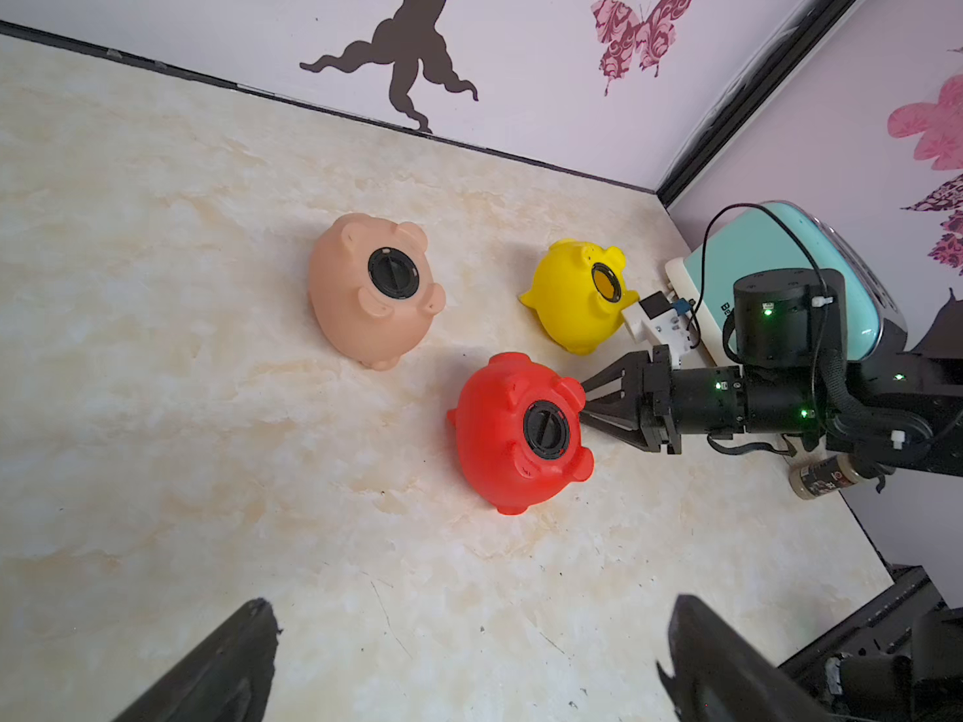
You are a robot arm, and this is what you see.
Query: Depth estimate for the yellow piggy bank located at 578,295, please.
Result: ~46.2 cm
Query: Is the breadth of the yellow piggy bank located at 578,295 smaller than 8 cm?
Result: no
